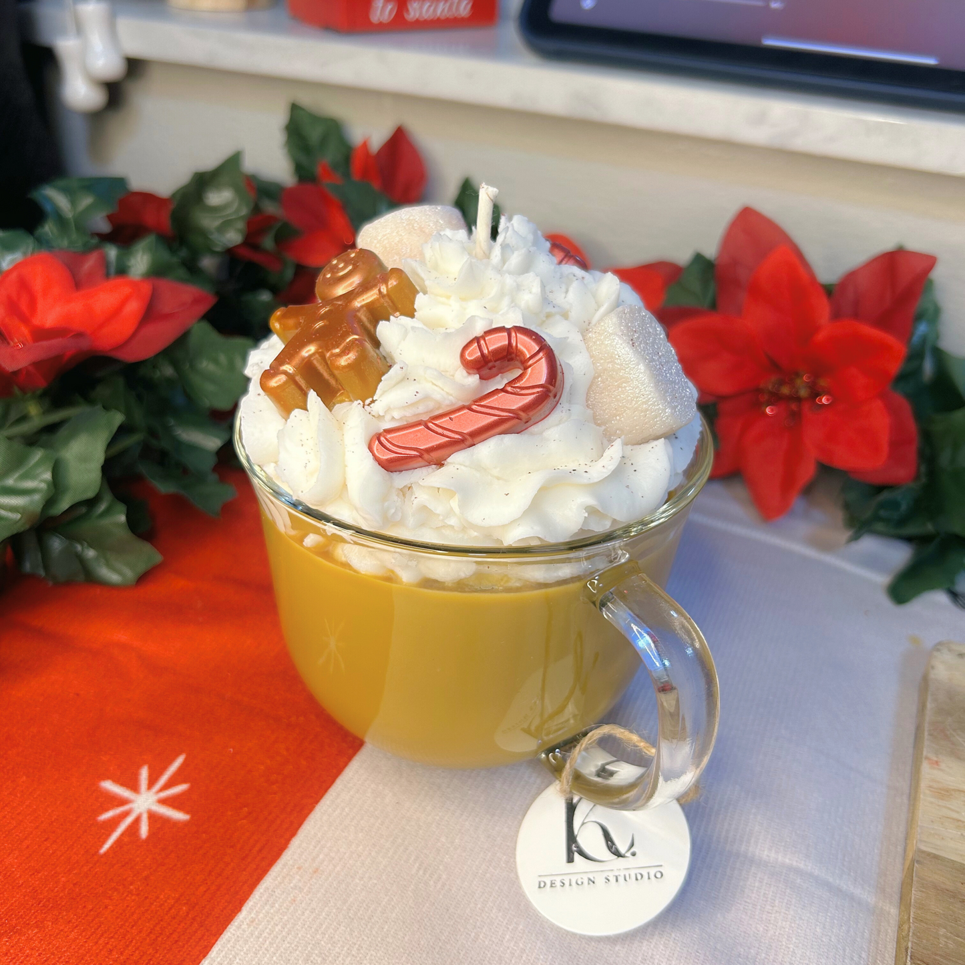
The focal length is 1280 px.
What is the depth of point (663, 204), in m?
0.434
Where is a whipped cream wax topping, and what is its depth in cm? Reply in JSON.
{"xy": [434, 381], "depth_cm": 27.9}
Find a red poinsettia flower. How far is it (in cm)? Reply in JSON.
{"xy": [789, 381], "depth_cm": 39.7}
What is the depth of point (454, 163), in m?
0.461
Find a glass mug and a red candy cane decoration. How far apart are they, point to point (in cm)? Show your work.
Glass mug: pixel (497, 641), depth ≈ 28.1 cm
Red candy cane decoration: pixel (485, 408), depth ≈ 27.1 cm
Offset across the image ≈ 5.1 cm
Depth offset = 28.1 - 27.1 = 1.0 cm
Distance = √(offset across the image² + depth offset²) = √(5.1² + 1.0²) = 5.2 cm
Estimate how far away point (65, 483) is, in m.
0.352
